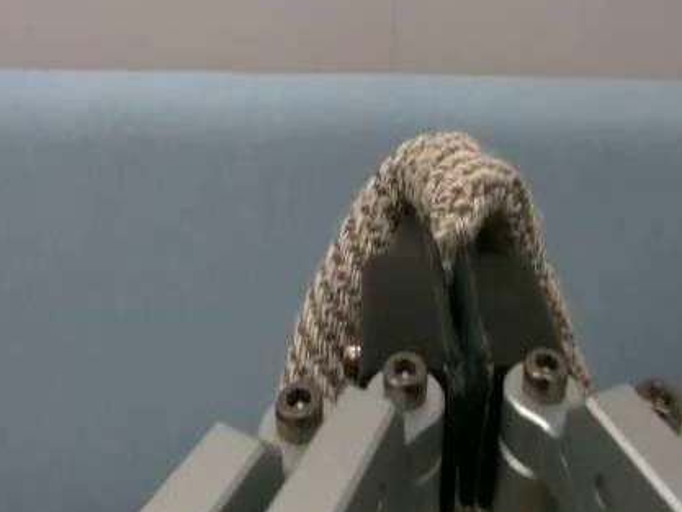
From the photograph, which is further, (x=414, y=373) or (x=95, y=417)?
(x=95, y=417)

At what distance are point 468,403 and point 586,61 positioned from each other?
673 mm

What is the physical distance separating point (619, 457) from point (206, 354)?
554 mm

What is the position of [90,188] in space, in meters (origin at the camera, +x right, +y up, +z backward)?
(-0.251, 0.051, -0.554)

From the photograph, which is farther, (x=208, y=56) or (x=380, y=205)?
(x=208, y=56)

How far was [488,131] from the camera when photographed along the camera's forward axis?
0.537 meters

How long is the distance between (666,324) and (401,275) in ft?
1.943

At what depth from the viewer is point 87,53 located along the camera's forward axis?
2.185 feet

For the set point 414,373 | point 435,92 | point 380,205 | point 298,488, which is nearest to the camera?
point 298,488

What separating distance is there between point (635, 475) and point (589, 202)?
541mm

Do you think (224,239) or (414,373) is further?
(224,239)

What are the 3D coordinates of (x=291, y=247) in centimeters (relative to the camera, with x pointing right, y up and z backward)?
(-5.0, 0.6, -56.1)

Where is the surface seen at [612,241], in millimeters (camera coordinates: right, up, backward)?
(302, 12, -564)

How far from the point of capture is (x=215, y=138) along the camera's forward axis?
0.541 meters

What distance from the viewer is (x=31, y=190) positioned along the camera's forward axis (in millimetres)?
556

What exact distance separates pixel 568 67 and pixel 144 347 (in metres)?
0.576

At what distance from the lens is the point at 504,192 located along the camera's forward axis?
5.04 inches

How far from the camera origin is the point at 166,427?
0.612 m

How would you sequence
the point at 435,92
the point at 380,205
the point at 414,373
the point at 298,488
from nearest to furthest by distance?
the point at 298,488 → the point at 414,373 → the point at 380,205 → the point at 435,92

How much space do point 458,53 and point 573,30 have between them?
152 millimetres

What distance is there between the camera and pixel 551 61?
66.5 cm

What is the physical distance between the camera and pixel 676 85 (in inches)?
22.36

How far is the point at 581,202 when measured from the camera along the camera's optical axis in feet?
1.817
